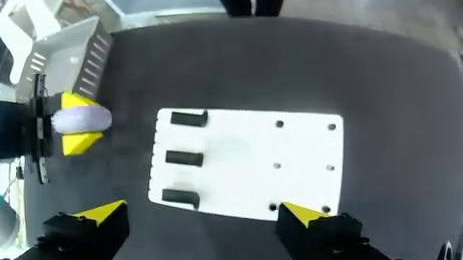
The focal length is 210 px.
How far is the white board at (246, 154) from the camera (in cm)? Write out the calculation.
Real size ≈ 15.7 cm
Opposite edges: (244, 217), (248, 111)
Size in pixels = sqrt((248 - 244)^2 + (217 - 111)^2) = 106 px
Depth = focal length * real size / size in pixels = 210 * 15.7 / 106 = 31.1 cm
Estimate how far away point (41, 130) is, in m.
0.19
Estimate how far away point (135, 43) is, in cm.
40.2
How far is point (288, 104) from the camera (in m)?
0.30
